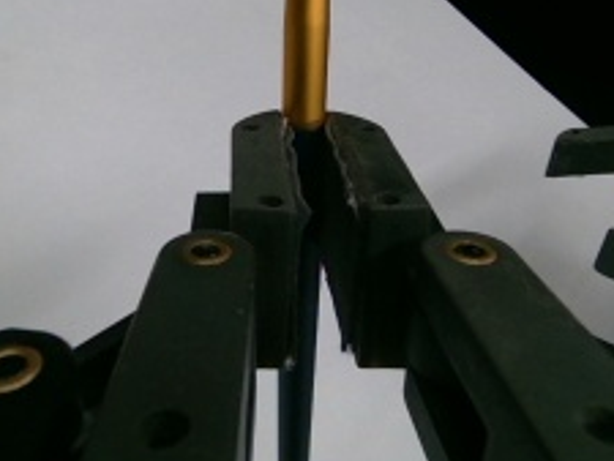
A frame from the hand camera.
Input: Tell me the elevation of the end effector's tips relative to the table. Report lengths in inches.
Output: 5.4 inches
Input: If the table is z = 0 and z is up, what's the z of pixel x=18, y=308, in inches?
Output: 0.0 inches
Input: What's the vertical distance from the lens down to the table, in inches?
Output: 8.2 inches
